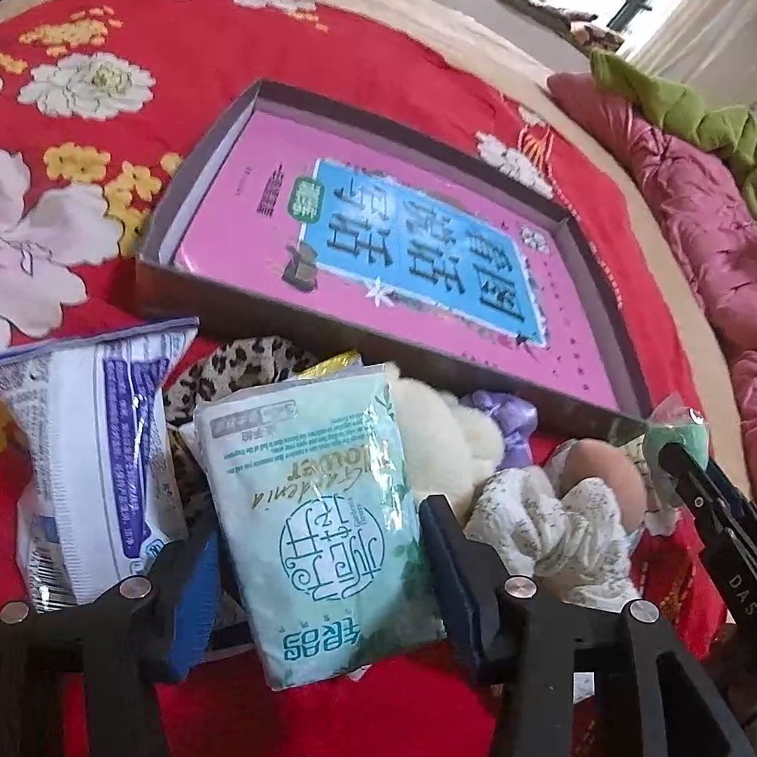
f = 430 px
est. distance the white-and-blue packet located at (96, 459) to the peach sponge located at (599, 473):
19.1 cm
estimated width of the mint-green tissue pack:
4.7 cm
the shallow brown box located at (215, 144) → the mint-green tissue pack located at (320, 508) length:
21.5 cm
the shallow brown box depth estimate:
21.4 cm
